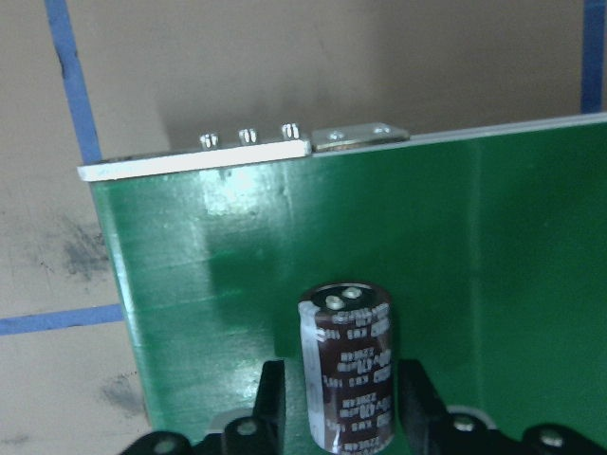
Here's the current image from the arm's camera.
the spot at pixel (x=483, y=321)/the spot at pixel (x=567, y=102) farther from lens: The spot at pixel (x=567, y=102).
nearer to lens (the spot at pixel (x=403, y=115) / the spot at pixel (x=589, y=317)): The spot at pixel (x=589, y=317).
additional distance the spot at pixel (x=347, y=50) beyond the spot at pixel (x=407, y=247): 46 mm.
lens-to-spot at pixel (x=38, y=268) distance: 236 mm.
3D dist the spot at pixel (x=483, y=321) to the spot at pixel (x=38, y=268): 223 mm.
